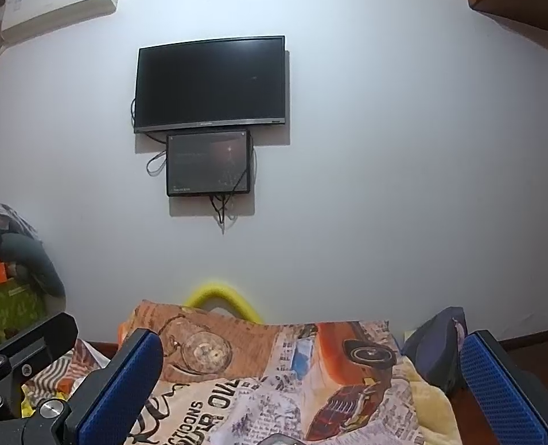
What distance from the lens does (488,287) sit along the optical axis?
165.1 centimetres

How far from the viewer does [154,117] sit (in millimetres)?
1544

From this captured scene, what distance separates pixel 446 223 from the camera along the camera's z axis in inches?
63.86

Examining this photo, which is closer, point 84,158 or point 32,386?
point 32,386

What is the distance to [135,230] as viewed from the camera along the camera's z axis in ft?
5.45

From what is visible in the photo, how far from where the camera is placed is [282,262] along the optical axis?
165.8cm

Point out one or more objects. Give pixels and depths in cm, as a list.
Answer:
- dark bag (434, 348): 141.6 cm

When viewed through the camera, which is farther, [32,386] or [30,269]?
[30,269]

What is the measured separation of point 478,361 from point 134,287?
1.79 m

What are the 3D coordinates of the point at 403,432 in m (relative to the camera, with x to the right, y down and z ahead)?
(0.213, 0.357, 0.497)

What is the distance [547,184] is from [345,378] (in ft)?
5.67

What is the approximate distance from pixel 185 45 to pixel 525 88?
6.074 feet

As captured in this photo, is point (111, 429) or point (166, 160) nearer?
point (111, 429)

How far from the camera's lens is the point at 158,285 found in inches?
66.18

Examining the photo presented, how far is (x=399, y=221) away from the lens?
162.6cm

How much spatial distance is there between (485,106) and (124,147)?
186.8 cm

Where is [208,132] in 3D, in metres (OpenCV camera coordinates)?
(-0.302, -0.407, 1.551)

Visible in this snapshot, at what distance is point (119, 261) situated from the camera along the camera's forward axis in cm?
167.4
